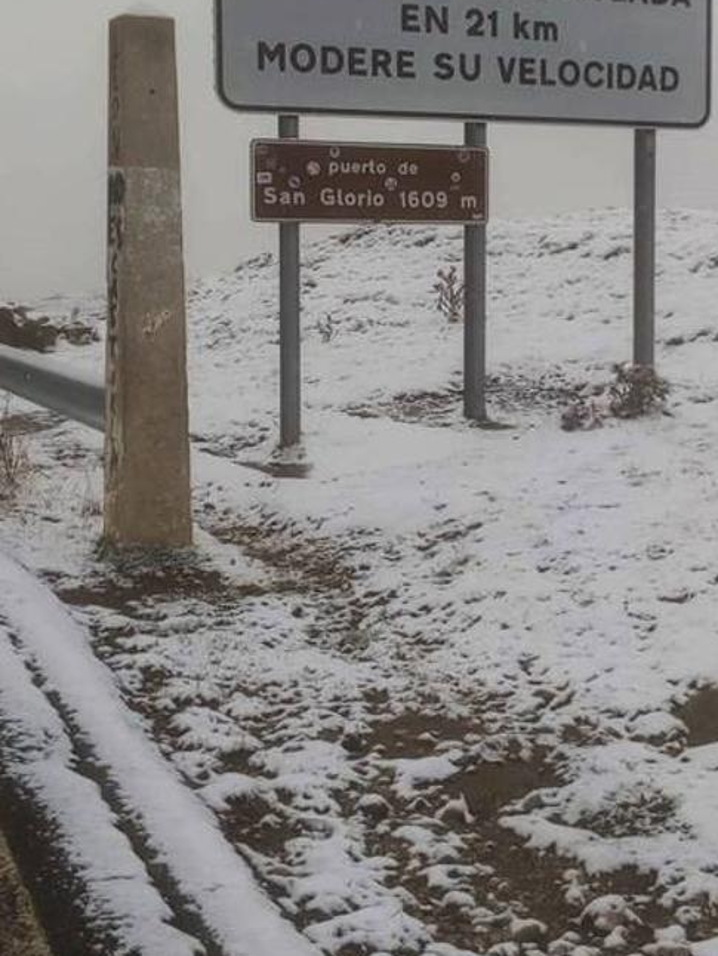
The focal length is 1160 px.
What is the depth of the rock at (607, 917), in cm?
300.7
